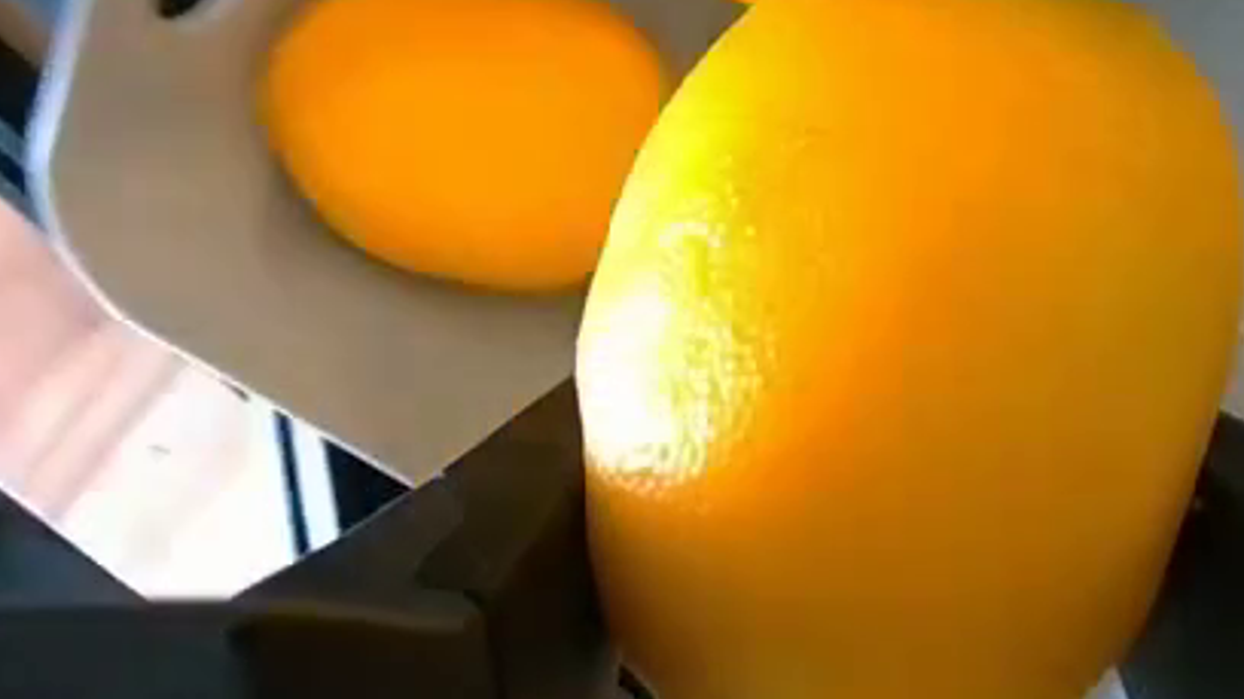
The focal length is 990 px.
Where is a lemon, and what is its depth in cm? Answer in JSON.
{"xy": [907, 322], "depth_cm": 6.4}
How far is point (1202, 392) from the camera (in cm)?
7.0
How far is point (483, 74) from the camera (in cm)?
18.2
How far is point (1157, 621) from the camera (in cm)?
8.2
